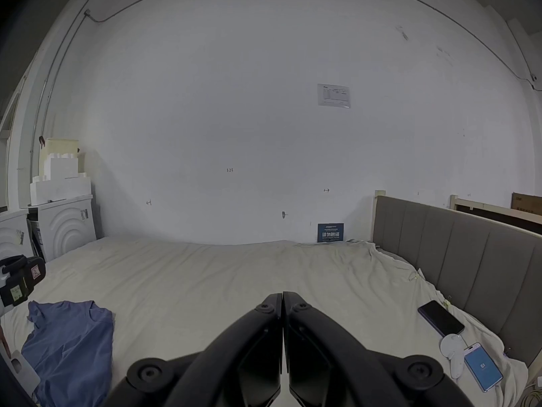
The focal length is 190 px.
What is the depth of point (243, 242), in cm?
121.9
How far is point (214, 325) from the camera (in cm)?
45.3
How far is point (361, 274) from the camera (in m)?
0.721
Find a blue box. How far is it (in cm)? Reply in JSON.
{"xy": [327, 231], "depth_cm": 123.3}
